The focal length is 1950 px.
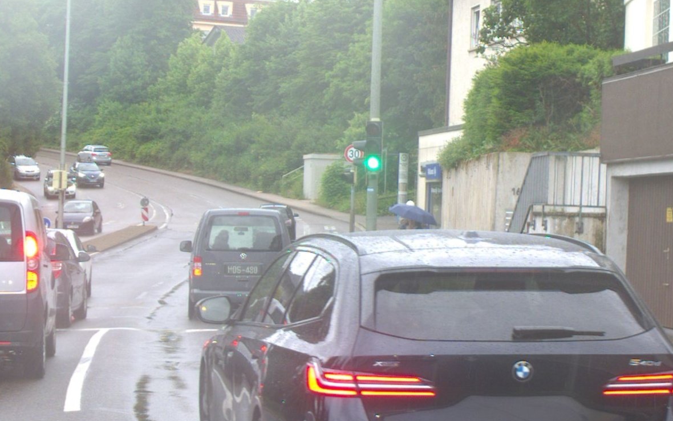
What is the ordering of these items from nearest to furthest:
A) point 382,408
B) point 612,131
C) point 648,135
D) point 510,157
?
point 382,408 < point 648,135 < point 612,131 < point 510,157

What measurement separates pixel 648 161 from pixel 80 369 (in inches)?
444

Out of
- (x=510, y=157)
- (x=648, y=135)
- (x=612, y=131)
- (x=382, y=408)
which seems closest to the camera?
(x=382, y=408)

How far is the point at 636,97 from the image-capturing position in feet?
95.2

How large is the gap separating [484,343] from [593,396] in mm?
456

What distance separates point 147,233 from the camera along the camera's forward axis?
78804 millimetres

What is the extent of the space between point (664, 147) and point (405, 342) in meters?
20.4

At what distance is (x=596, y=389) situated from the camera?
7.52 meters

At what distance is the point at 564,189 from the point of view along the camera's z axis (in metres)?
35.5

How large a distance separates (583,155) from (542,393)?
74.3 feet

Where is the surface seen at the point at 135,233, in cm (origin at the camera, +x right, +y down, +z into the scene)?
(-813, 91, 7869)

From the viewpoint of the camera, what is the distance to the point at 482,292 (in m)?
7.42

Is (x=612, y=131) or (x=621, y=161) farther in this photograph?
(x=612, y=131)

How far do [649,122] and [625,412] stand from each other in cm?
2121

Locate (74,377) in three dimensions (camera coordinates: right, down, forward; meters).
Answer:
(-2.48, 1.58, 18.46)

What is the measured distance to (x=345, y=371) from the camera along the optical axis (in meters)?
7.44

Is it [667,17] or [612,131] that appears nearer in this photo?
[612,131]

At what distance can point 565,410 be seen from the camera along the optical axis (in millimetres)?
7440

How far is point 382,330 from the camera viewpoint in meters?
7.38

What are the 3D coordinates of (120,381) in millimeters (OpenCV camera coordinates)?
(-2066, 1628, 18637)

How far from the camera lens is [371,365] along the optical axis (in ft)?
24.0

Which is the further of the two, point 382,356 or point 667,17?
point 667,17

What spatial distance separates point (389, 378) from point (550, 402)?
0.62 m
